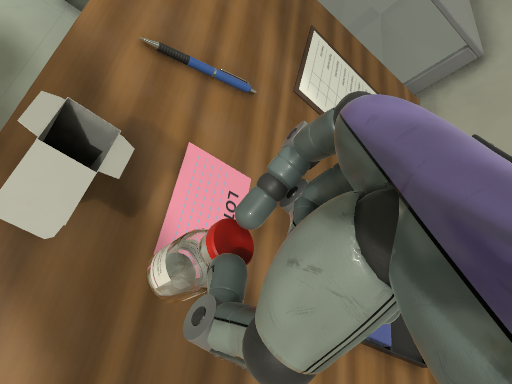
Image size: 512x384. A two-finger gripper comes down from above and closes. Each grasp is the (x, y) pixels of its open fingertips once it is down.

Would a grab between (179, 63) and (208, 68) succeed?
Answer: No

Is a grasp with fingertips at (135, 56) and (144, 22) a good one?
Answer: No

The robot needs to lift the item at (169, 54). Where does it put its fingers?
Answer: [[202, 59], [202, 81]]

